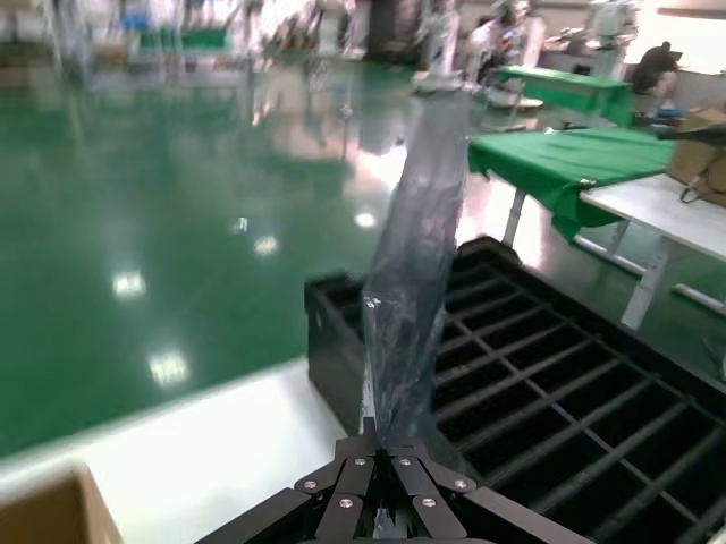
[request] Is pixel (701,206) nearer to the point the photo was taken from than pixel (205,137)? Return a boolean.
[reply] True
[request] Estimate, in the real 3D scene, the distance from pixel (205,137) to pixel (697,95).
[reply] Around 4.82 metres.
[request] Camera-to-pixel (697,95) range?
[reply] Around 4.43 metres.
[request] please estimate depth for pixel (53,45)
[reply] Around 5.16 metres.
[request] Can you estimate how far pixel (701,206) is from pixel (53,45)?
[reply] Around 6.48 metres.
